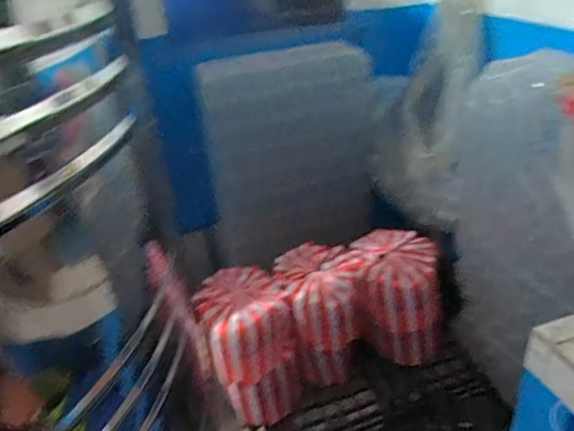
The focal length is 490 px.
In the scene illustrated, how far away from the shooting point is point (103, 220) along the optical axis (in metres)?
0.580

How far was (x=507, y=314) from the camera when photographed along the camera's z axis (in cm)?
153.9

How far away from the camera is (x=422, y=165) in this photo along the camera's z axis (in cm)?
176.5

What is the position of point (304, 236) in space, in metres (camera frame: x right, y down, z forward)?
(0.075, 0.091, 2.157)

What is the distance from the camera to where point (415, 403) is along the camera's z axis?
165.0cm

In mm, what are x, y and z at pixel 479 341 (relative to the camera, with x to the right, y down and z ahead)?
(642, 419, 1624)

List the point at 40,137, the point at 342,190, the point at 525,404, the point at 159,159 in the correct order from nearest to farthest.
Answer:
the point at 40,137 < the point at 525,404 < the point at 159,159 < the point at 342,190

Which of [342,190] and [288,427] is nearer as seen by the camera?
[288,427]

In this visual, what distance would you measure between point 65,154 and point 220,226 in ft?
5.142

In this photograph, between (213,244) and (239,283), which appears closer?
(239,283)

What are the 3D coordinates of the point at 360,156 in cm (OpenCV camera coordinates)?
(28.9, -23.0, 191.4)

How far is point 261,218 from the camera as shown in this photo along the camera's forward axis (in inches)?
83.37

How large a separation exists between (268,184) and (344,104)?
0.468 meters

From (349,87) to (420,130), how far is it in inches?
11.85

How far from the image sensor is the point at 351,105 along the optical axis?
1.842m

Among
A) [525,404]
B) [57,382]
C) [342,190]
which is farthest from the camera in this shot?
[342,190]

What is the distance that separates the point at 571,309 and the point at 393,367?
685mm

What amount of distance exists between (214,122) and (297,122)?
0.315 m

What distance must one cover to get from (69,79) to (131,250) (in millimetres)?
218

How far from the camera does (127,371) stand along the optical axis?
2.126ft

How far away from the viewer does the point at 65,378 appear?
0.592m

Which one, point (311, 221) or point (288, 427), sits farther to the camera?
point (311, 221)

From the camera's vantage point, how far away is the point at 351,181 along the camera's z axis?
1.984 metres
